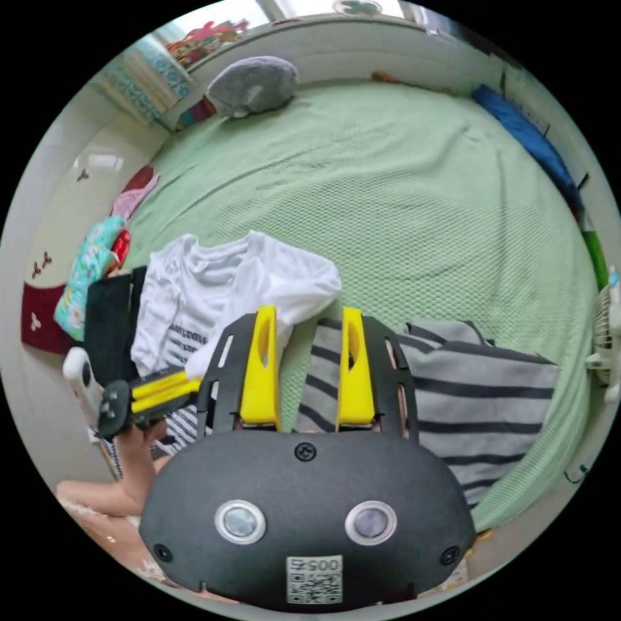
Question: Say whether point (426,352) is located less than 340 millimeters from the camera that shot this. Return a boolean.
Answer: True

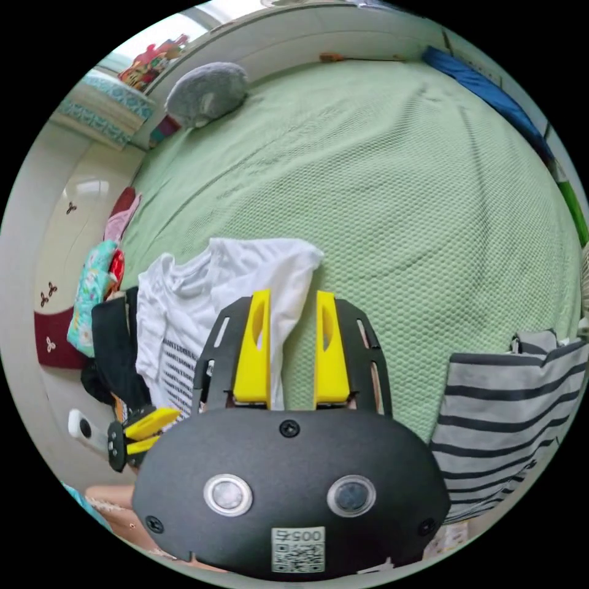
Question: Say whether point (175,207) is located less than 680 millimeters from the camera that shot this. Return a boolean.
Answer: True

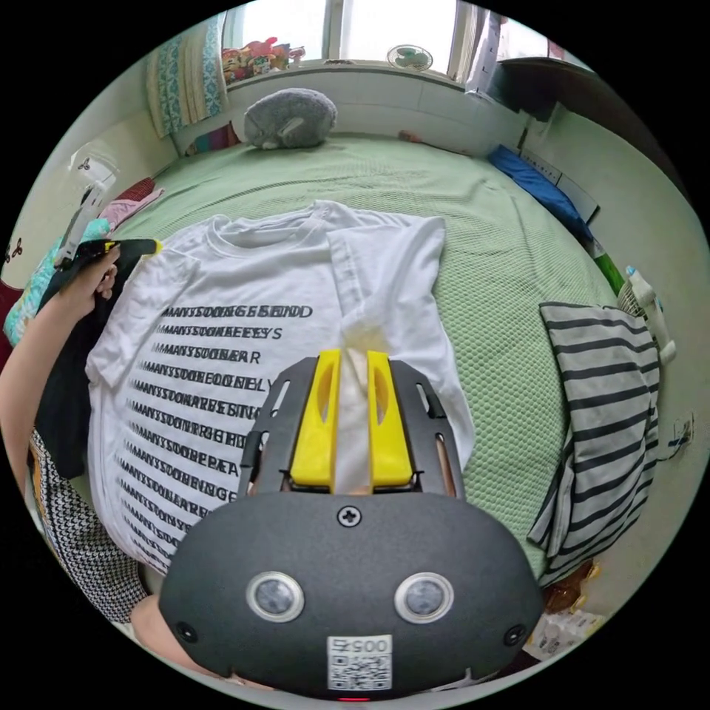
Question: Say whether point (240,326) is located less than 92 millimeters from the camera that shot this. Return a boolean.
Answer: False

